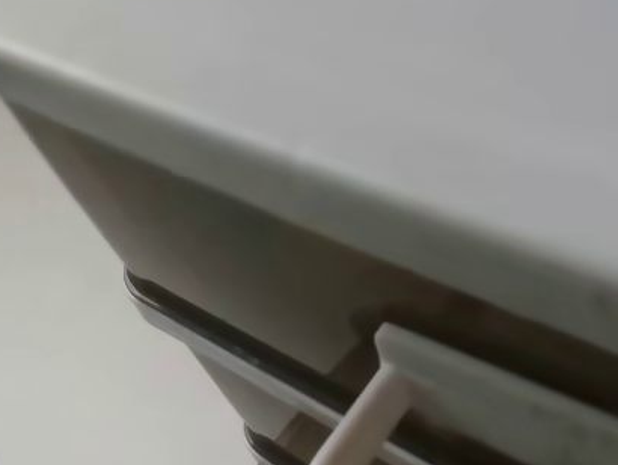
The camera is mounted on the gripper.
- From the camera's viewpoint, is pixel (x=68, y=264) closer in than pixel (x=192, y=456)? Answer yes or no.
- no
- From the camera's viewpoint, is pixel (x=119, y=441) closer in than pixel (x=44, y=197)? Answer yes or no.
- yes
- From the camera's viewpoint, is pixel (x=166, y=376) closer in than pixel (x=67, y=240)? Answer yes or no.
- yes
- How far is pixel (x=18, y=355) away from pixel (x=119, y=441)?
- 0.085 m
